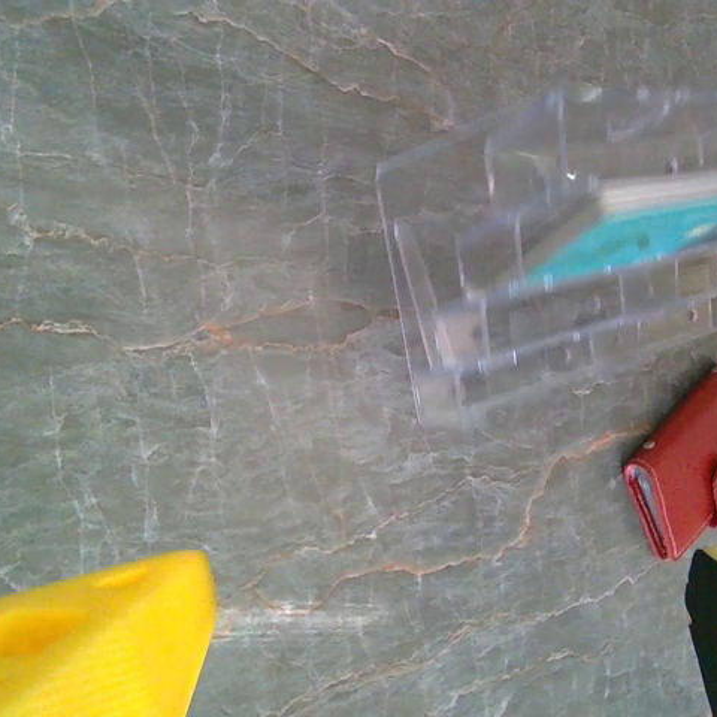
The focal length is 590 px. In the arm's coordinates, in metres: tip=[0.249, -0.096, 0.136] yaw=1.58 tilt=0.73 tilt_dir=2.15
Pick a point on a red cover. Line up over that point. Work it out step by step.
Red cover: at (684, 474)
Where the gripper would land: (222, 443)
Error right in the picture ≈ 0.237 m
Error up in the picture ≈ -0.047 m
Picture right, in the arm's axes = (cos(yaw), sin(yaw)) = (cos(1.58), sin(1.58)) = (-0.009, 1.000)
Picture up, in the arm's axes = (-sin(yaw), cos(yaw)) = (-1.000, -0.009)
Move = error right × picture right + error up × picture up = 0.237 × (-0.009, 1.000) + (-0.047) × (-1.000, -0.009) = (0.045, 0.237) m
Target = tip + move = (0.249, -0.096) + (0.045, 0.237) = (0.294, 0.141) m
Length of the move = √(0.045² + 0.237²) = 0.241 m
Lined up before the move (within 0.02 m)? 0.241 ≥ 0.02, so no
